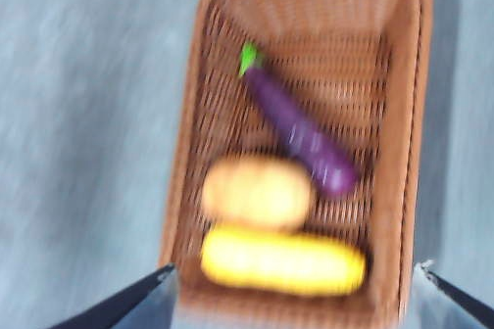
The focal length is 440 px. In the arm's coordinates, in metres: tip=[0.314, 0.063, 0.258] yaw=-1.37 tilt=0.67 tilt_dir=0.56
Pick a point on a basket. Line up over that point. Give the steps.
Basket: at (409, 105)
Spot straight below the gripper: (373, 291)
Error right in the picture ≈ 0.032 m
Error up in the picture ≈ 0.134 m
Picture right, in the arm's axes = (cos(yaw), sin(yaw)) = (cos(-1.37), sin(-1.37)) = (0.199, -0.980)
Picture up, in the arm's axes = (-sin(yaw), cos(yaw)) = (0.980, 0.199)
Move = error right × picture right + error up × picture up = 0.032 × (0.199, -0.980) + 0.134 × (0.980, 0.199) = (0.138, -0.005) m
Target = tip + move = (0.314, 0.063) + (0.138, -0.005) = (0.452, 0.058) m
Length of the move = √(0.138² + (-0.005)²) = 0.138 m
Already lined up (within 0.02 m)? 0.138 ≥ 0.02, so no
